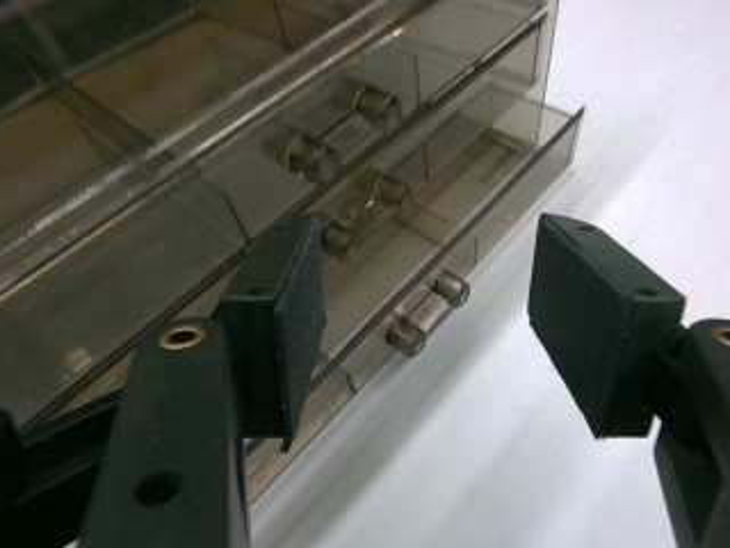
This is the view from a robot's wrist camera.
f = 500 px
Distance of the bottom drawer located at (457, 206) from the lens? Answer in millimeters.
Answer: 227 millimeters
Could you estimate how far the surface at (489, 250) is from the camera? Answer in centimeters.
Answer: 21.1 centimeters
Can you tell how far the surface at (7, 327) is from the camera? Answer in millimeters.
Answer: 93 millimeters
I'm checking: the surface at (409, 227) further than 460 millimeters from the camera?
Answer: nope
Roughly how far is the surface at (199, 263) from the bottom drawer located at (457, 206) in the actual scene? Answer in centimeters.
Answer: 13.4 centimeters
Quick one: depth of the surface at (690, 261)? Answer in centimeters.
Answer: 19.3 centimeters
